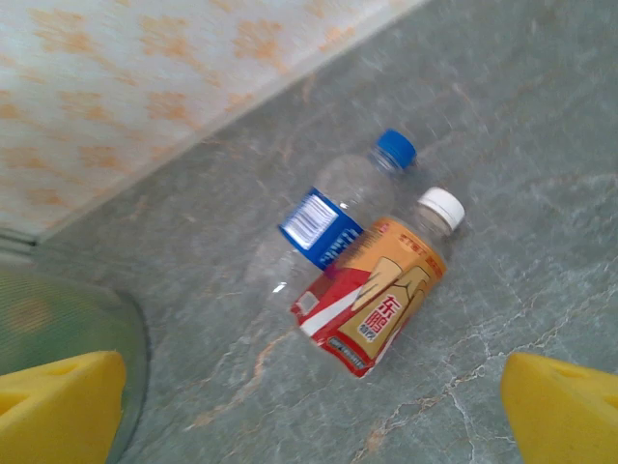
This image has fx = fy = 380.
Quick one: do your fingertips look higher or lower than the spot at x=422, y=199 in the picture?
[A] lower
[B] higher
A
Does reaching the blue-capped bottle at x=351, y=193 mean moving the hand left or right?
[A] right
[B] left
A
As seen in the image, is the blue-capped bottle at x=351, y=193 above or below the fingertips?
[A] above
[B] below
A
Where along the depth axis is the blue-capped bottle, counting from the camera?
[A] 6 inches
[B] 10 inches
B
